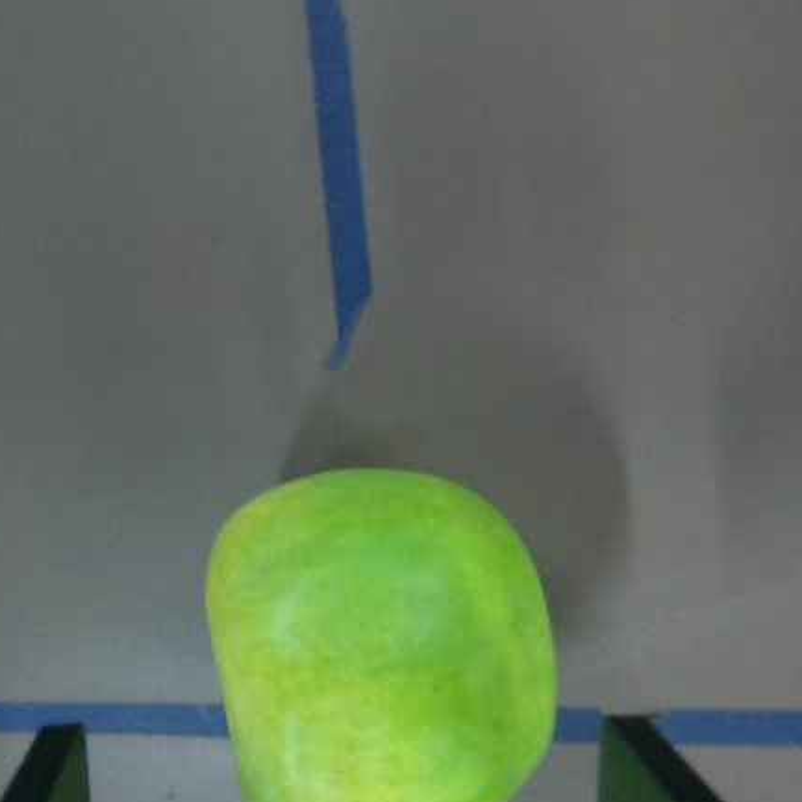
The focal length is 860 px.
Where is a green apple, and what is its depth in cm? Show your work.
Pixel: (378, 625)
Opposite edges: (225, 692), (551, 632)
Size in the image = √((551 - 225)² + (692 - 632)²) = 331 px
True size ≈ 7.8 cm
Distance = focal length × true size / size in the image = 860 × 7.8 / 331 = 20.3 cm
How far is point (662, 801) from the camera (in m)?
0.121
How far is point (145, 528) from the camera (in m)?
0.248
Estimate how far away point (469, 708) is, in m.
0.190
